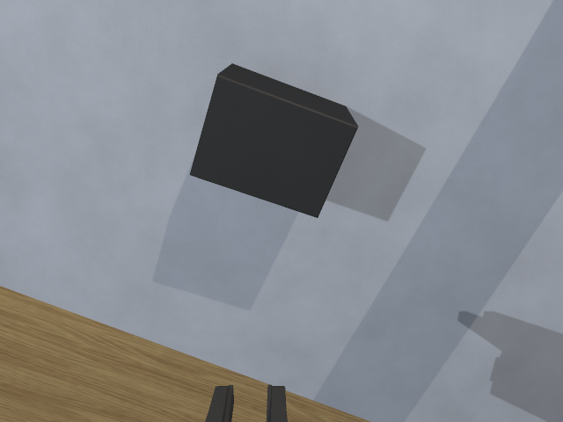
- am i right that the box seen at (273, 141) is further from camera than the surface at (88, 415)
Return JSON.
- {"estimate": false}
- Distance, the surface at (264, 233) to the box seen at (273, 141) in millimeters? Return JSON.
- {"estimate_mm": 95}
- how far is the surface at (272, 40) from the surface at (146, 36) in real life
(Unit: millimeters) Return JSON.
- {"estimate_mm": 70}
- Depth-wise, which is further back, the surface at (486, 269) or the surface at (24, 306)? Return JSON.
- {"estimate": "surface at (24, 306)"}
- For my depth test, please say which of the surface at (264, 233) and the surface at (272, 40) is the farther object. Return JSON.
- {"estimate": "surface at (264, 233)"}
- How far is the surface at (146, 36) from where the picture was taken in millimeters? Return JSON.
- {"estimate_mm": 228}
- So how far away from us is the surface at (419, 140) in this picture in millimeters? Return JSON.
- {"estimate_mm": 249}
